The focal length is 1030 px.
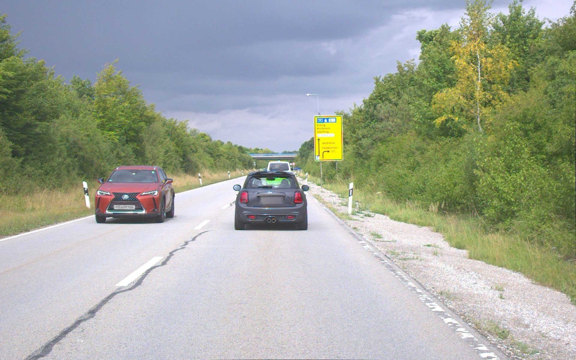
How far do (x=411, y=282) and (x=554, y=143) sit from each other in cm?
1381

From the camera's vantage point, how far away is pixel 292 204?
23.2 m

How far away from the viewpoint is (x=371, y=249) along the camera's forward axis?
18213mm

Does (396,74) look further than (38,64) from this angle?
Yes

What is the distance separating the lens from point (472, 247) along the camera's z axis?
21.7 meters

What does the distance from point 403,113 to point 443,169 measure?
30035mm

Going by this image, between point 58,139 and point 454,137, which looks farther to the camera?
point 58,139

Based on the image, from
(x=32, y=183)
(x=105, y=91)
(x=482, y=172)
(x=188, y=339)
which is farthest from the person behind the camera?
(x=105, y=91)

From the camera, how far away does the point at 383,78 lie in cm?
7225

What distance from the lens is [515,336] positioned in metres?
9.31

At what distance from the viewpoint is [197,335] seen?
906 cm

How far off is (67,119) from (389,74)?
27.7 metres

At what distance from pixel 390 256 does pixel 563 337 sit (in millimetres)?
7108

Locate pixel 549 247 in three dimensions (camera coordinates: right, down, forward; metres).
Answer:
(4.97, 1.34, 19.42)

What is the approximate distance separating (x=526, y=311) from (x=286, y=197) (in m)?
12.3

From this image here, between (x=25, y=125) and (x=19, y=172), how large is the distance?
4.21 m

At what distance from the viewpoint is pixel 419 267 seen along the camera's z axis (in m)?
15.7

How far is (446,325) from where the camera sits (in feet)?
31.5

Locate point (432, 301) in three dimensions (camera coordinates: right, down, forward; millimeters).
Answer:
(1606, 1360, 11303)

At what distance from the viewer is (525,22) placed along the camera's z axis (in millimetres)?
43248

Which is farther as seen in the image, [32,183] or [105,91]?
[105,91]

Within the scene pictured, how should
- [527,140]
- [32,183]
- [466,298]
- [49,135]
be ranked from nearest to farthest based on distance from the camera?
1. [466,298]
2. [527,140]
3. [32,183]
4. [49,135]

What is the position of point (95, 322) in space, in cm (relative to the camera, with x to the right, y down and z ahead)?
(-182, 138, 981)
